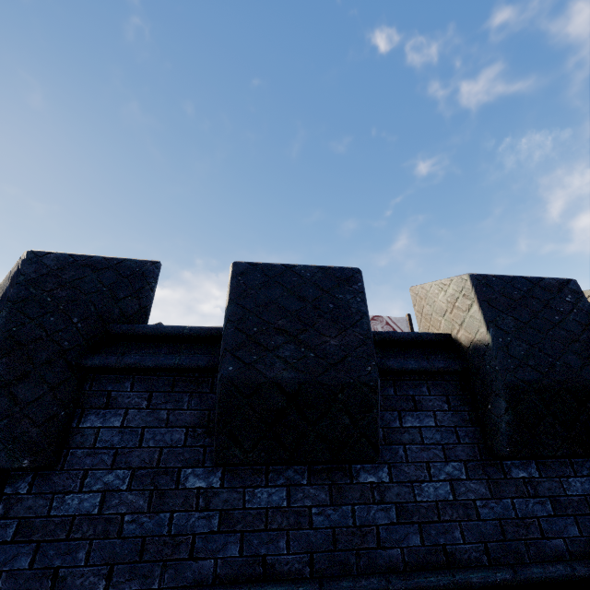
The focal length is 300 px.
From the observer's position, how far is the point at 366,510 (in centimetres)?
252

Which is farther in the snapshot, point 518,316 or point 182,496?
point 518,316

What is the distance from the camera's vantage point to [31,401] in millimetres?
2406

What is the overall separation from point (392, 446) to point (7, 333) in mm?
3479

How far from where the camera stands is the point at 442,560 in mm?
2416

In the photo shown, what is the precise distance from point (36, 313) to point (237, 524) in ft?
8.16

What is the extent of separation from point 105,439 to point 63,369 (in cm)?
73

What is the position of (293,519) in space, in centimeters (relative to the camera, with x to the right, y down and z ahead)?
(-1, 185, 243)

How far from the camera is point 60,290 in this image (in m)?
2.81

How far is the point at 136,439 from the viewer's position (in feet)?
8.43

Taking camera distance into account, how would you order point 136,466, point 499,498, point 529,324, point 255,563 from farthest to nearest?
point 529,324, point 499,498, point 136,466, point 255,563

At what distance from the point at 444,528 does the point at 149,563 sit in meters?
2.39

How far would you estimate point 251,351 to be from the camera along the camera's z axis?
99.4 inches

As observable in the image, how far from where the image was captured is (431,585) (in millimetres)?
2285

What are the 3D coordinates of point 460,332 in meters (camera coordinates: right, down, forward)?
(1.86, 0.42, 3.31)

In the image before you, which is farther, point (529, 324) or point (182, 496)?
point (529, 324)

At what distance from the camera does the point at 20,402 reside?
2.35 m

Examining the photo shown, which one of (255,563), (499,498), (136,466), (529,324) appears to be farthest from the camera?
(529,324)

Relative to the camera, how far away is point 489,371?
2.86 m

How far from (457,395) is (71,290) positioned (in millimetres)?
4049

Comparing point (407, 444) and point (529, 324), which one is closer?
point (407, 444)

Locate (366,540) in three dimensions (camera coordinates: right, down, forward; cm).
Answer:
(59, 202, 242)

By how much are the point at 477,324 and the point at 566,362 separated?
0.83m
